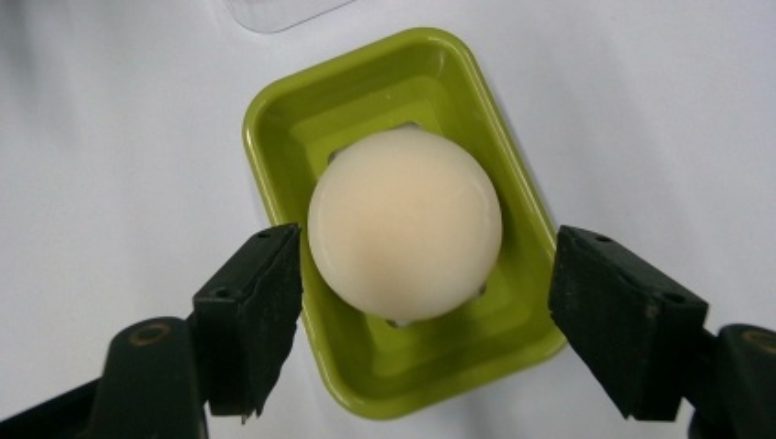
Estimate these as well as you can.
(1) Quick one: depth of the smooth cream ball at pixel <405, 236>?
Options: 3 cm | 13 cm | 5 cm | 8 cm
Solution: 13 cm
(2) will need to grip the smooth cream ball at pixel <405, 236>, how wide is it
Options: 6 cm | 1 cm | 3 cm | 14 cm
Solution: 6 cm
